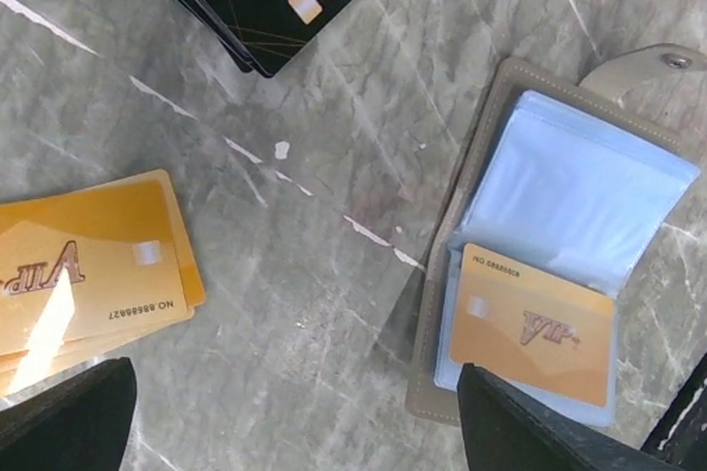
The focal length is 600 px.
Given the gripper's current pointing direction, how far ahead of the fingertips is the card holder at (654, 62)? Round it.
Roughly 18 cm
Should the hand be moved left or right to match up with the card holder at (654, 62)?
Right
